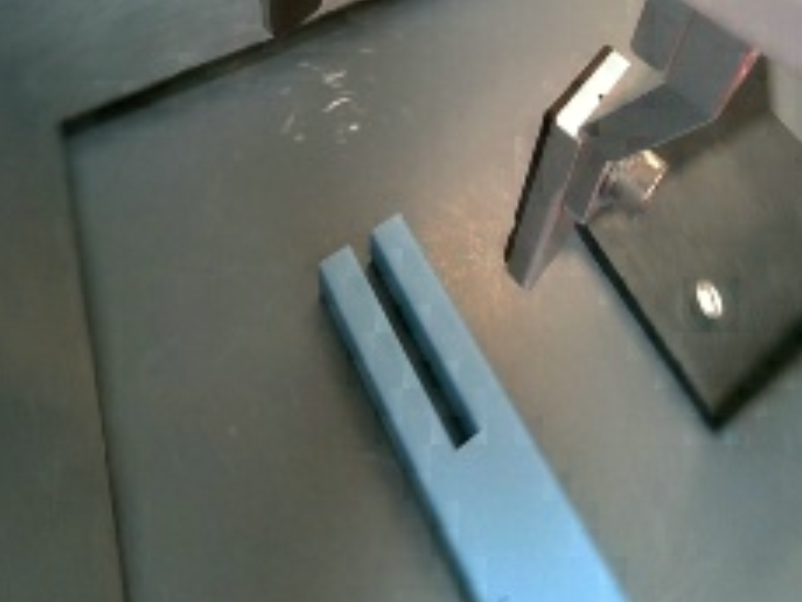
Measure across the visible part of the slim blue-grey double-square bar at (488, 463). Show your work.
Real size ≈ 4.0 cm
Edges: (425, 501), (531, 439)
Apparent size = √((531 - 425)² + (501 - 439)²) = 123 px
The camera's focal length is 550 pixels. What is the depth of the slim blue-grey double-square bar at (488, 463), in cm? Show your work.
Distance from the camera = focal length · real size / apparent size = 550 · 4.0 / 123 = 17.9 cm
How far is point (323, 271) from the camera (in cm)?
22.0
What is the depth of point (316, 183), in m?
0.260
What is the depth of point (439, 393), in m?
0.212
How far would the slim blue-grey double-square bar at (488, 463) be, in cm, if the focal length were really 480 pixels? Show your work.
Distance from the camera = focal length · real size / apparent size = 480 · 4.0 / 123 = 15.6 cm
